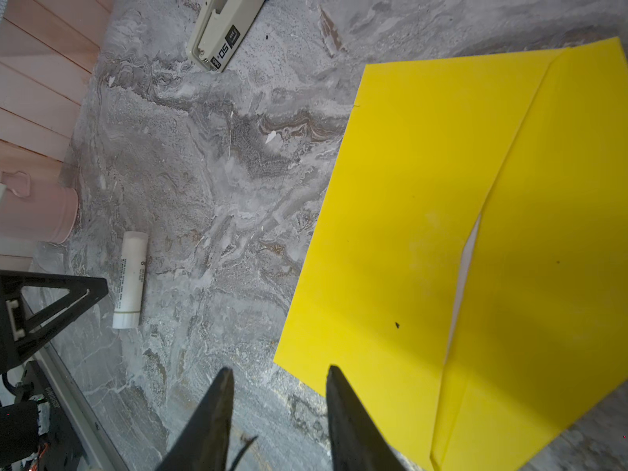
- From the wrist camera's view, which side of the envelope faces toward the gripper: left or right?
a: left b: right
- a
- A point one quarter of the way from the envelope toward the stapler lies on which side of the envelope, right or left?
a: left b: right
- a
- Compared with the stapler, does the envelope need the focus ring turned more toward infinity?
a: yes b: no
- b
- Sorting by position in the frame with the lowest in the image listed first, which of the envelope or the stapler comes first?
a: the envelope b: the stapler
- a
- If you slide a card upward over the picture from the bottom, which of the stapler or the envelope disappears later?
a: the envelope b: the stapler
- b
